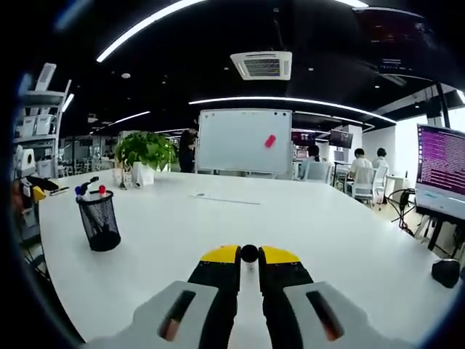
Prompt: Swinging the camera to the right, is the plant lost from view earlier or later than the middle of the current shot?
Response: earlier

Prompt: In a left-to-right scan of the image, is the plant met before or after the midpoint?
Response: before

